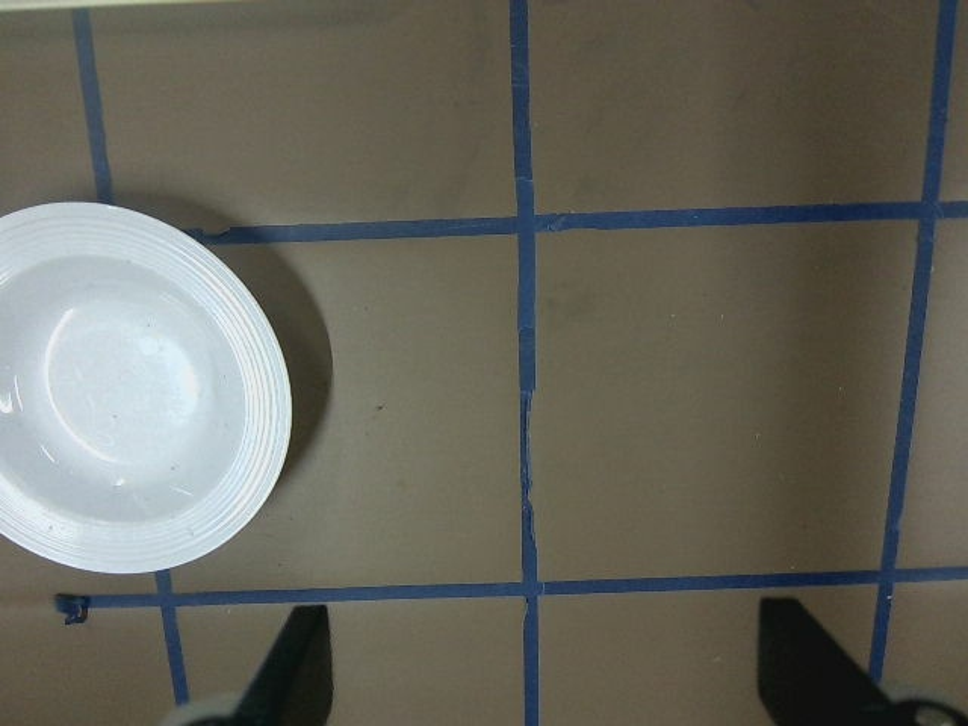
fingers to the plate near (145, 404) forward along the approach axis ... 0.27 metres.
TCP line-up move for the plate near (145, 404) ... Left 0.22 metres, up 0.01 metres.
